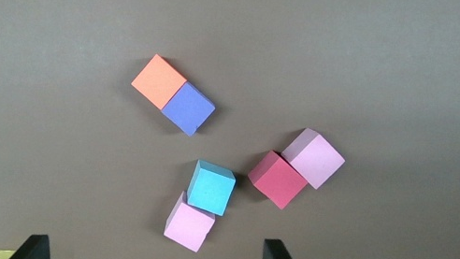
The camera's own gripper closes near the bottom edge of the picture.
**Question:** Do you know how far the fingertips are from the pink cube located at [275, 179] (cm)? Format: JSON
**Answer:** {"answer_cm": 42.2}

**Question:** Could you estimate how far the pink block located at [314, 158] is from the fingertips of the gripper (cm)? Format: JSON
**Answer:** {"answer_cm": 44.0}

**Question:** Do I correct left or right to get aligned with the light blue block located at [212, 181]? Format: JSON
**Answer:** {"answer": "right"}

**Question:** Robot, how far forward along the gripper's pointing direction is the light blue block located at [212, 181] from your fingertips (cm)? Format: JSON
**Answer:** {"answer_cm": 39.0}

